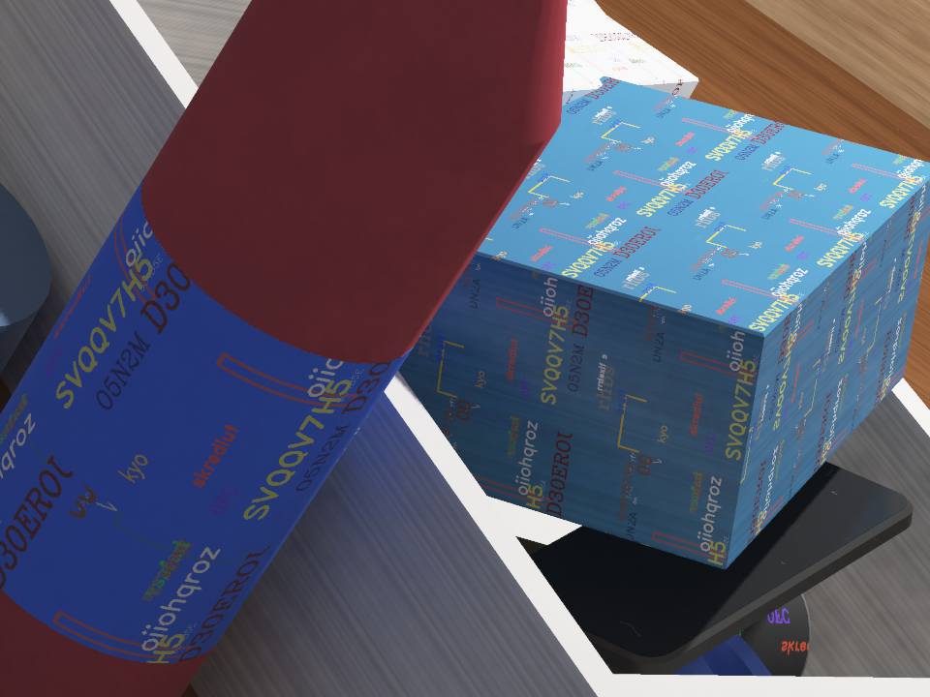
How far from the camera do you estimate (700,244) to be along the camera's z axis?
1.148m

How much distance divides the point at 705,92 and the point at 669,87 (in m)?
0.421

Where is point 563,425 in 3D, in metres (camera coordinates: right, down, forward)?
(0.029, 0.023, 1.129)

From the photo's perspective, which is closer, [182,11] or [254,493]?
[254,493]

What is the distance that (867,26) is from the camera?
72.47 inches

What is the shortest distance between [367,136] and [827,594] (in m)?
0.373

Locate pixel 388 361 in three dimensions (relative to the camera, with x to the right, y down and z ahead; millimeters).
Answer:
(-21, 4, 1046)

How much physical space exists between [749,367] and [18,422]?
0.684 ft

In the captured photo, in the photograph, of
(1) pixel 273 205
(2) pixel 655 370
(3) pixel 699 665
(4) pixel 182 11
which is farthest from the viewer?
(4) pixel 182 11

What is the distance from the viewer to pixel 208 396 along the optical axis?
3.389 feet

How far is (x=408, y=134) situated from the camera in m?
0.991

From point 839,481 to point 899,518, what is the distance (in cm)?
2.7

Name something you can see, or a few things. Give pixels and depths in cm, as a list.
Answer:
- box (676, 318): 110.2 cm

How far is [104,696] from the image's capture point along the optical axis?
1087 mm

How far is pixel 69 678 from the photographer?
3.546ft

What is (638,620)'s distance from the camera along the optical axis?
115.0 centimetres

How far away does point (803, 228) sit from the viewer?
116.9 centimetres

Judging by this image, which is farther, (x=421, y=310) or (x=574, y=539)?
(x=574, y=539)
